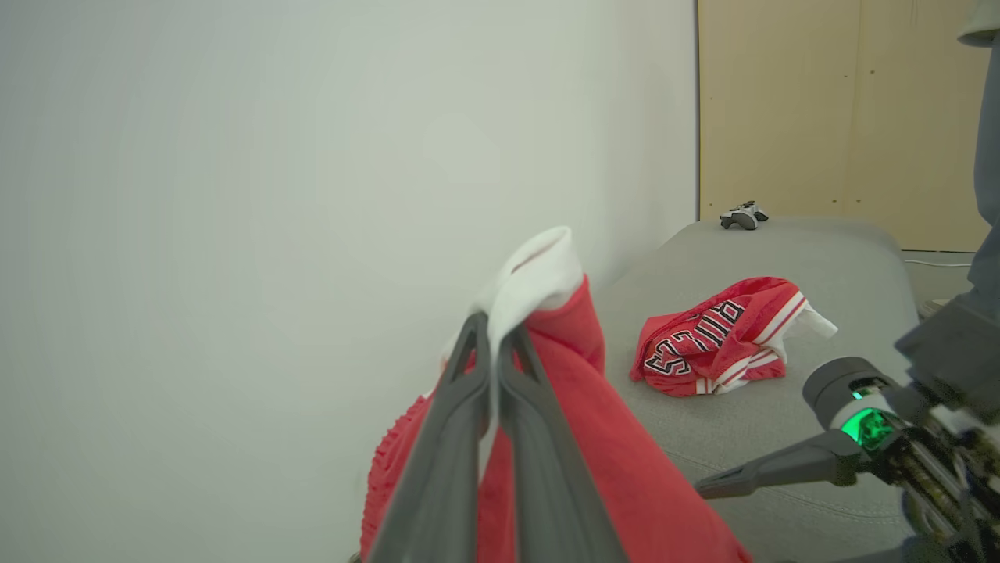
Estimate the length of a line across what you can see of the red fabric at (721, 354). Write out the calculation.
Real span ≈ 12.5 cm
Opposite edges: (709, 299), (729, 387)
Apparent span = √((729 - 709)² + (387 - 299)²) = 90 px
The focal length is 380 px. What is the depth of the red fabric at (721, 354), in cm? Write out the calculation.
Distance = focal length × real span / apparent span = 380 × 12.5 / 90 = 52.8 cm
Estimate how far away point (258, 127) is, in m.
0.549
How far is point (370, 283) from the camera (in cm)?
72.0
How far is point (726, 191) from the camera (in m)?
1.977
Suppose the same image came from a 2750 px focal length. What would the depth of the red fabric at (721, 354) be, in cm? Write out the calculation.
Distance = focal length × real span / apparent span = 2750 × 12.5 / 90 = 381.9 cm
